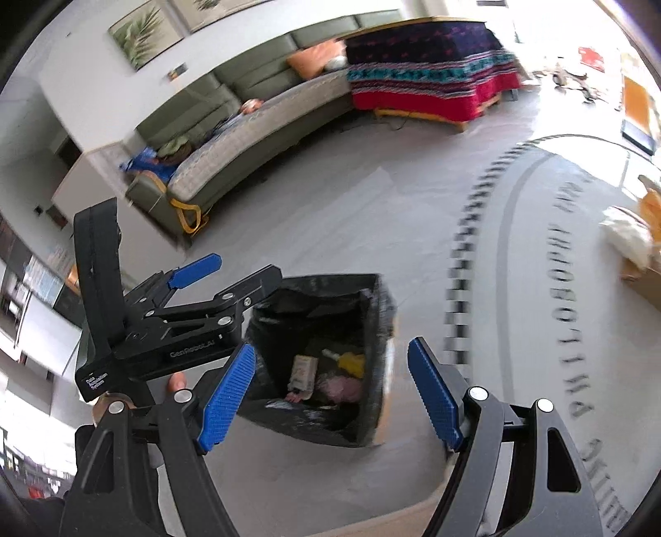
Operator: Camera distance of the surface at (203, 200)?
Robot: 4.3 feet
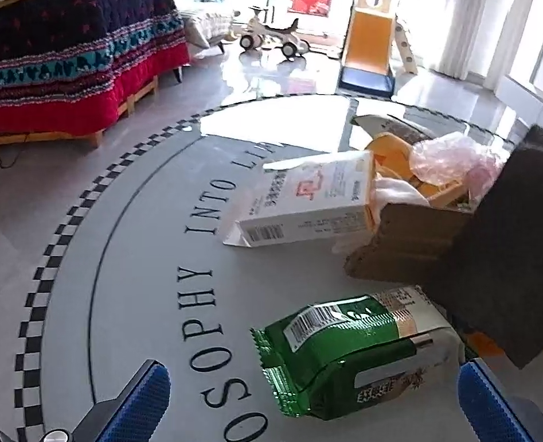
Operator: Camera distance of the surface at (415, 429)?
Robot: 0.5 feet
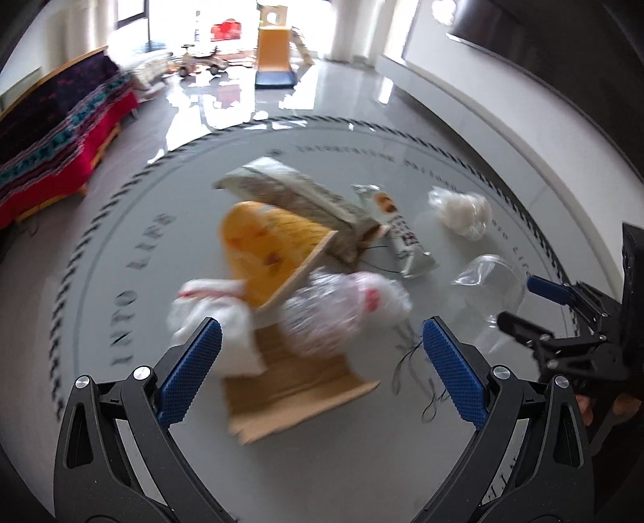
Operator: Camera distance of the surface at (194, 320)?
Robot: 0.5 feet
